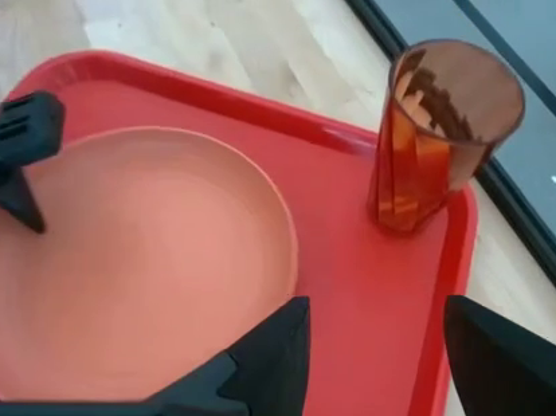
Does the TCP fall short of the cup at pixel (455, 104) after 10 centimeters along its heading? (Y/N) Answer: Y
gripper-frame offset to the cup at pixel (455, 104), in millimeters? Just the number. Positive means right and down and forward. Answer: (81, -36, 246)
